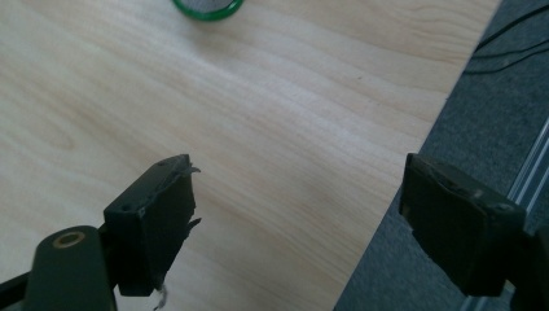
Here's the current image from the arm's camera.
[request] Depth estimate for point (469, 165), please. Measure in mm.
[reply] Approximately 796mm.
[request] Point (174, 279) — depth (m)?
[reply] Its depth is about 0.134m.
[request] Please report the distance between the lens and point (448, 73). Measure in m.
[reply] Estimated at 0.145m.
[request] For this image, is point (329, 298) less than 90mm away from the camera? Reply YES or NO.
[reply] NO
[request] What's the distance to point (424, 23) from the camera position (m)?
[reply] 0.144m.
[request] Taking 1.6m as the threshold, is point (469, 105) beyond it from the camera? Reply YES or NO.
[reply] NO
